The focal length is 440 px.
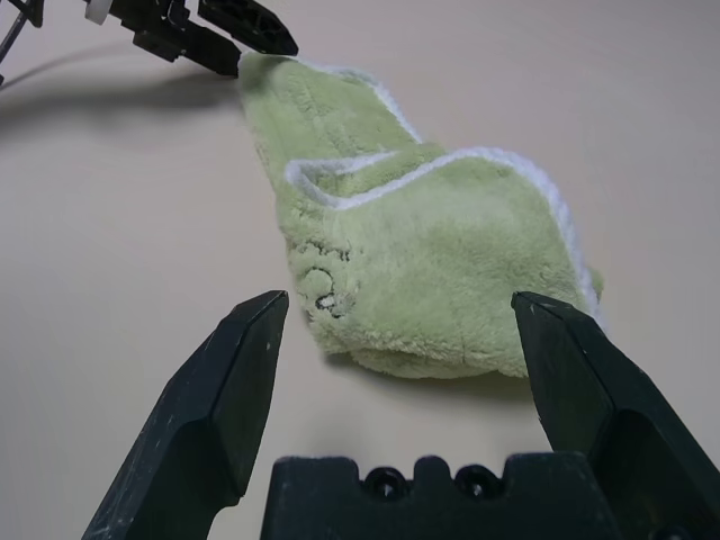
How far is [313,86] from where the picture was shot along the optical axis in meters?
0.342

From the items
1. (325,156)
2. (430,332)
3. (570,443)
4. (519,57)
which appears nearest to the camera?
(570,443)

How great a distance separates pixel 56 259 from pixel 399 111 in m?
0.258

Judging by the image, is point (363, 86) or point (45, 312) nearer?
point (45, 312)

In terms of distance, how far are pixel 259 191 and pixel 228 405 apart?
20.5 centimetres

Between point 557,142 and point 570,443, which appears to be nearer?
point 570,443

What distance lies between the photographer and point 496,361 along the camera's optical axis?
0.598 ft

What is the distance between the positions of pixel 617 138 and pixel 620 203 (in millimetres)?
108

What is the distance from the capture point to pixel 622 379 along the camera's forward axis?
0.084 meters

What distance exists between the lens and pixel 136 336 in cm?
19.1

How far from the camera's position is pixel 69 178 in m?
0.257

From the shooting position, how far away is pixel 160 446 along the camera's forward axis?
0.071 m

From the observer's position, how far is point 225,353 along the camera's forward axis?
0.090m

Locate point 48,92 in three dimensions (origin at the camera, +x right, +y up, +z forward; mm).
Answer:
(-223, 127, 320)

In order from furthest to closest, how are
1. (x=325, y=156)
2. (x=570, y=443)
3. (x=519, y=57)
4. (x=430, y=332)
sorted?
(x=519, y=57)
(x=325, y=156)
(x=430, y=332)
(x=570, y=443)

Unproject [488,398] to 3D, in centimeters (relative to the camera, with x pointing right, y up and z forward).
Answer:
(6.0, -5.9, 19.9)

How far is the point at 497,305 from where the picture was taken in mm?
183

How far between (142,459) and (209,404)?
0.044 feet

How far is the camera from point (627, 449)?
80 millimetres

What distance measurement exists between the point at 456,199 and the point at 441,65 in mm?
296

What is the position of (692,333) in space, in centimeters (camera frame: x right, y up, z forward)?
(17.7, -3.4, 23.3)

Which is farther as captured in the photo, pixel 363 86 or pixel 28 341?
pixel 363 86

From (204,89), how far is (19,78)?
133mm
